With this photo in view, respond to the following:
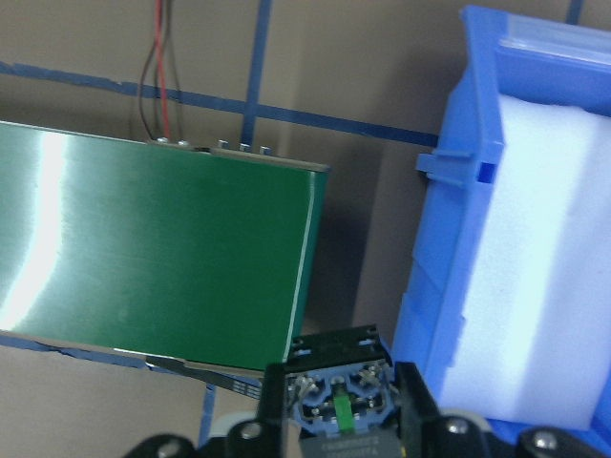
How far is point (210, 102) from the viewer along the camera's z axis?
35.2cm

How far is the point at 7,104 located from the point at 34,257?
141 millimetres

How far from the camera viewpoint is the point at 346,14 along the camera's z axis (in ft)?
1.107

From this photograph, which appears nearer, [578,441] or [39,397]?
[578,441]

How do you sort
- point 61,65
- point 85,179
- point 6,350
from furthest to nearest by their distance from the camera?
point 6,350, point 61,65, point 85,179

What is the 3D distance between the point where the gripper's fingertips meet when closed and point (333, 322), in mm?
227

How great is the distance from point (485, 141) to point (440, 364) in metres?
0.126

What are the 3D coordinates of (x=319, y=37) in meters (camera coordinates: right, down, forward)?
(0.006, -0.146, 0.341)

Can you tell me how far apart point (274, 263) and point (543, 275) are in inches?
8.84

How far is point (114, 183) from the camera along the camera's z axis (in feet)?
0.974

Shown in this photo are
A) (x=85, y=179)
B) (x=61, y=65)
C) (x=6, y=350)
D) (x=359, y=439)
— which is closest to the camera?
(x=359, y=439)

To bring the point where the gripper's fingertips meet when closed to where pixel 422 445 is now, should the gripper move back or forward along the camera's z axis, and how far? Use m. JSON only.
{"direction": "back", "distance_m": 0.043}

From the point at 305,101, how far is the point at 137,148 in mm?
133

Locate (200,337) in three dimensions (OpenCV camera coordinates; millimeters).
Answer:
(-78, 79, 313)

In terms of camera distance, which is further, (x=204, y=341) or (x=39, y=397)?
(x=39, y=397)

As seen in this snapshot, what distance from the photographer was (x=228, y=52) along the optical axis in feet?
1.130

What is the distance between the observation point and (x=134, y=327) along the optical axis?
1.023 ft

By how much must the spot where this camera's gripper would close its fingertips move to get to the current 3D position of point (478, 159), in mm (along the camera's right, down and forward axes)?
(76, -95, 70)

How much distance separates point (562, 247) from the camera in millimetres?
358

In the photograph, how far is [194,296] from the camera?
0.309 m

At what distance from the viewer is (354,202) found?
1.198 ft

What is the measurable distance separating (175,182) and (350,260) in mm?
159

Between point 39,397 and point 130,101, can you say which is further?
point 39,397

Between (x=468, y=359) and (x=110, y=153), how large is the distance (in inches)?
12.79

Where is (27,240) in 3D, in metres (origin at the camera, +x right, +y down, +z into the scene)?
(-0.197, 0.010, 0.305)

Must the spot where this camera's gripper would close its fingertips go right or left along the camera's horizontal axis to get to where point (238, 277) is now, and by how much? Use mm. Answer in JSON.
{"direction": "left", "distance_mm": 62}

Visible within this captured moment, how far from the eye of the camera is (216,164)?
294 millimetres
